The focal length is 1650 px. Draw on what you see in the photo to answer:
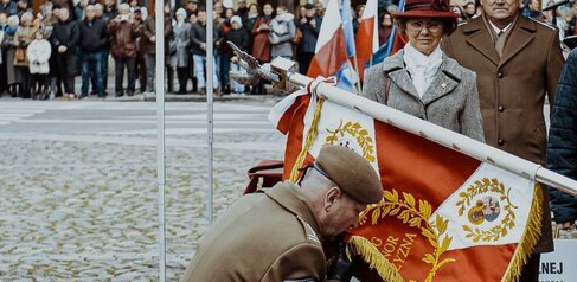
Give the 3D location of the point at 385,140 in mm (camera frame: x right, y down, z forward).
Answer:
(420, -3, 7133)

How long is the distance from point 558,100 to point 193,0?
30585 millimetres

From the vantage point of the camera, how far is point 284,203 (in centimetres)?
478

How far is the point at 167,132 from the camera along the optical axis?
77.8 ft

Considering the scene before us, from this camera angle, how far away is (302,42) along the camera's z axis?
104 ft

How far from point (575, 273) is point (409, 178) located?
1964 mm

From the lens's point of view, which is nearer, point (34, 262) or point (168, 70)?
point (34, 262)

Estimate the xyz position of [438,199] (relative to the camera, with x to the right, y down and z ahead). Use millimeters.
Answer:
(632, 246, 6923)

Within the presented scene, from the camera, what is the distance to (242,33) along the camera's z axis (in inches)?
1262

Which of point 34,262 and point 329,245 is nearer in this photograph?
point 329,245

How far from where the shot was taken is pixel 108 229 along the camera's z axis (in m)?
13.8

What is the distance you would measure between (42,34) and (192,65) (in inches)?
118

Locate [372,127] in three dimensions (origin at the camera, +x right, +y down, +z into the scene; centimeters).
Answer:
(37, -6, 720)

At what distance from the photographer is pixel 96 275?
448 inches

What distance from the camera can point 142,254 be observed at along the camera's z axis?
1235 centimetres

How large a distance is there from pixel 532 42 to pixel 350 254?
3385 millimetres

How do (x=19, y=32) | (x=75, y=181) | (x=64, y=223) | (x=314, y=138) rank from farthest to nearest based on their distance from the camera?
1. (x=19, y=32)
2. (x=75, y=181)
3. (x=64, y=223)
4. (x=314, y=138)

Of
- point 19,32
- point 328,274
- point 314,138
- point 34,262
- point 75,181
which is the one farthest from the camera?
point 19,32

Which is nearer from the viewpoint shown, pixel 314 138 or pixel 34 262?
pixel 314 138

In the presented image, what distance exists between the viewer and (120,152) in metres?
20.4

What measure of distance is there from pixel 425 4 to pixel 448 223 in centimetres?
127

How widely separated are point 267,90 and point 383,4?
10.9ft

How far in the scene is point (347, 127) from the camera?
727 cm
